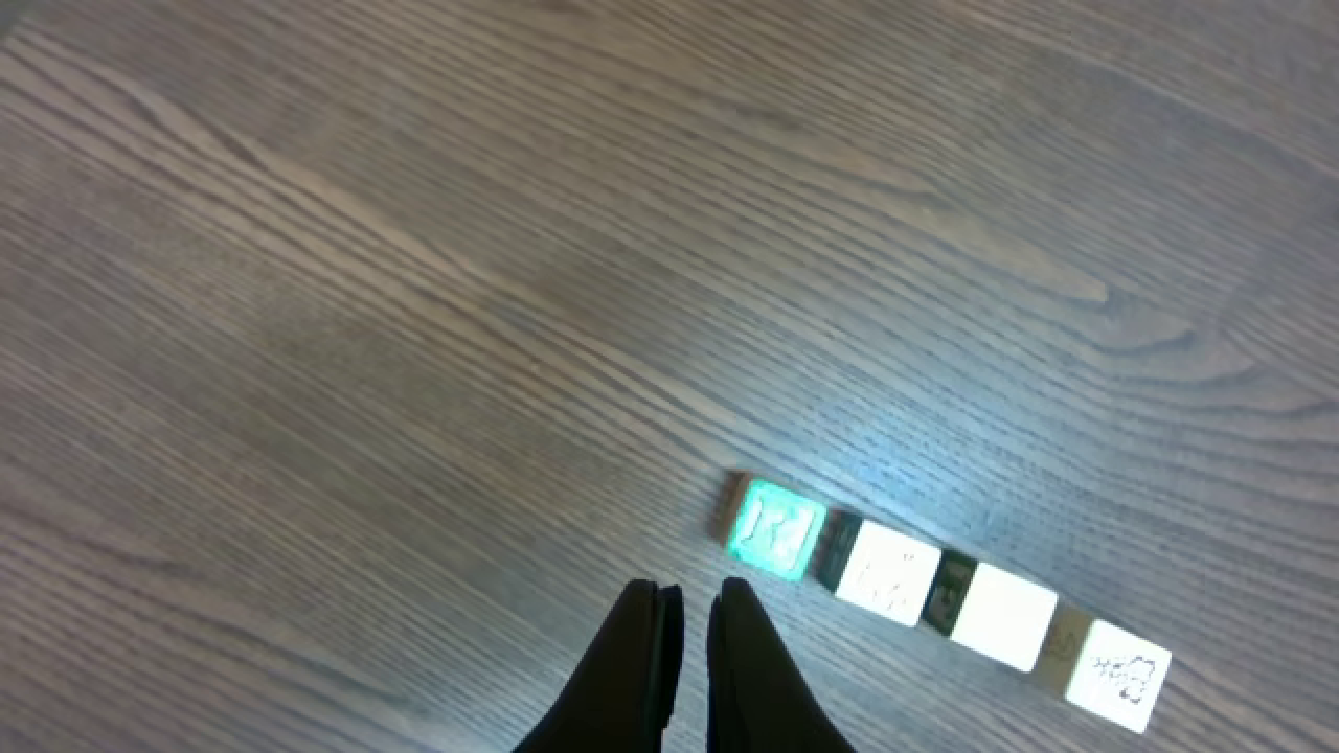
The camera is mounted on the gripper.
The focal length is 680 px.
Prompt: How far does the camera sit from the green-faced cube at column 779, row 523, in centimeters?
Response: 24.3 cm

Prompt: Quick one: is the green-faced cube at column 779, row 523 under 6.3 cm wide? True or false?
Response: true

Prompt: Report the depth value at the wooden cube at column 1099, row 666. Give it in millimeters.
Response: 238 mm

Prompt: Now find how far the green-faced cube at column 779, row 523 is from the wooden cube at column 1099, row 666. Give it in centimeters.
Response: 12.4 cm

